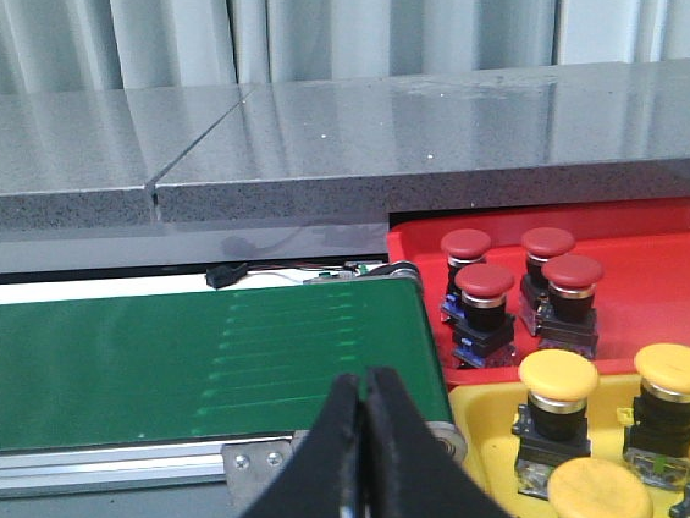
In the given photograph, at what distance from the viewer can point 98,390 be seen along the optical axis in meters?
0.326

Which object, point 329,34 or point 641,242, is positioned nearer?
point 641,242

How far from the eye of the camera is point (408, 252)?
57.8 centimetres

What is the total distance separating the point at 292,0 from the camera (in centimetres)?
112.5

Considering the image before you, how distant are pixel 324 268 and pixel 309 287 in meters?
0.182

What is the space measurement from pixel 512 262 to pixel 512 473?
0.848ft

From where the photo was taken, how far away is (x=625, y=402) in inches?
14.27

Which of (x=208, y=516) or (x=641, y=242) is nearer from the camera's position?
(x=208, y=516)

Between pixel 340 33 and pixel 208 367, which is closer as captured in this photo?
pixel 208 367

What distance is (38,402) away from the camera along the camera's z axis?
32.1cm

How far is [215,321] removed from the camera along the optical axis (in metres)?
0.383

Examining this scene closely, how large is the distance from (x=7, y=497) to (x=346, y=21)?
1056 millimetres

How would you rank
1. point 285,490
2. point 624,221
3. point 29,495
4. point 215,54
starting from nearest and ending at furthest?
point 285,490 → point 29,495 → point 624,221 → point 215,54

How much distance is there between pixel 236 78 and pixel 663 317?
946mm

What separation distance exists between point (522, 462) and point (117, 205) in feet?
1.402

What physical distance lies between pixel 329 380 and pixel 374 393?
224mm

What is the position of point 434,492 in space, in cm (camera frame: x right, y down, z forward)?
(1.1, 2.8, 7.3)

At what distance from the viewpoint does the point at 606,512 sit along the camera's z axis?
22.5 centimetres

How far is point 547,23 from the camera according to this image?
1141 mm

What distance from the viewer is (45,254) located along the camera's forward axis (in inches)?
24.08

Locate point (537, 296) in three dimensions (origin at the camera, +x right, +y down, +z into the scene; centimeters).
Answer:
(14.2, 2.7, 44.2)

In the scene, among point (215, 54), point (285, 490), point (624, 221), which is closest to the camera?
point (285, 490)

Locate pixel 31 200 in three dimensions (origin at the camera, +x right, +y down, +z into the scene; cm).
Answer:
(-29.2, -5.4, 57.2)
